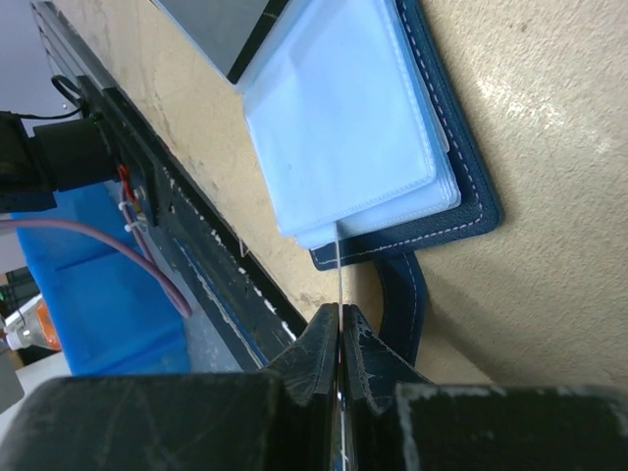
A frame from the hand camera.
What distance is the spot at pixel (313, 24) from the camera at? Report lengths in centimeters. 12.7
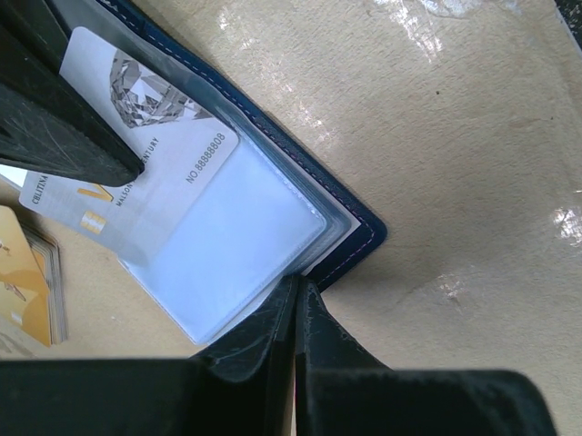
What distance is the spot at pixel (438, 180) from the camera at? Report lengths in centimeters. 11.3
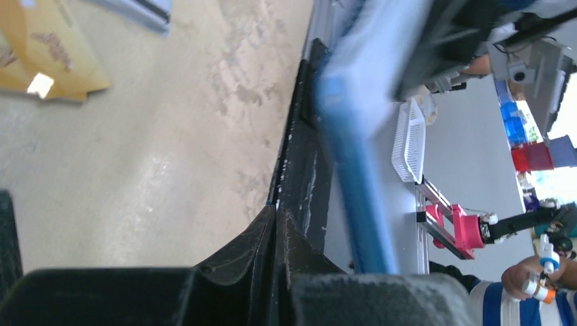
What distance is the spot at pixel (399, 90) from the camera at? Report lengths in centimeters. 15.2
